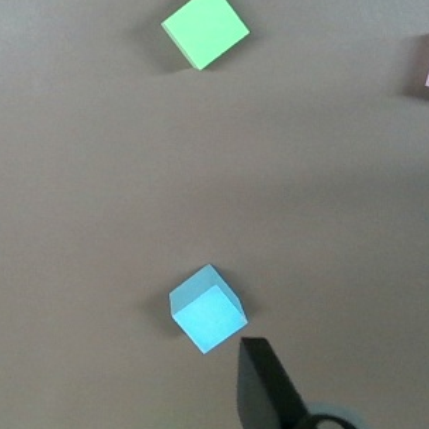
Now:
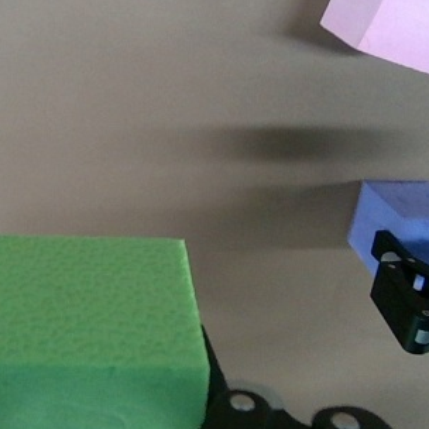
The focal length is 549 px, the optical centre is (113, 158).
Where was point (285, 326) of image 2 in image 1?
out of view
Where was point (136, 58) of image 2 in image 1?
[309, 116]
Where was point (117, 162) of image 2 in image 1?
[299, 188]
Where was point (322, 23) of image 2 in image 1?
[427, 84]
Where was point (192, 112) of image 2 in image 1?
[348, 149]
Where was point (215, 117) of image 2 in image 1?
[363, 152]
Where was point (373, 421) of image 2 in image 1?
on the gripper
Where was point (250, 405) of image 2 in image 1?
on the gripper
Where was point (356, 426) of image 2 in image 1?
on the gripper
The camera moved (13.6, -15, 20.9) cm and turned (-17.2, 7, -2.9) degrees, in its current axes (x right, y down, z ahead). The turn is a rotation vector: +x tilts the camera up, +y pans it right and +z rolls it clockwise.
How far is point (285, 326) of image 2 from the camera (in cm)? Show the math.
Same point in image 1: out of view, so can't triangulate
Estimated depth ≈ 51.6 cm
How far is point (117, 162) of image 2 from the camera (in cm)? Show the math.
Same point in image 1: (299, 188)
Lens distortion: small
With the camera's turn undone = (299, 188) rotated by (17.2, -7, 2.9) degrees = (233, 30)
Parallax in y = 30 − 162 = -132 px
Pixels from centre = 30 − 158 = -128 px
Depth = (focal length × move down − pixels from centre × move ahead) / parallax = (549 × (-15) − (-128) × 20.9) / (-132) = (-8235 − (-2675.2)) / (-132) = -5559.8 / (-132) = 42.1 cm
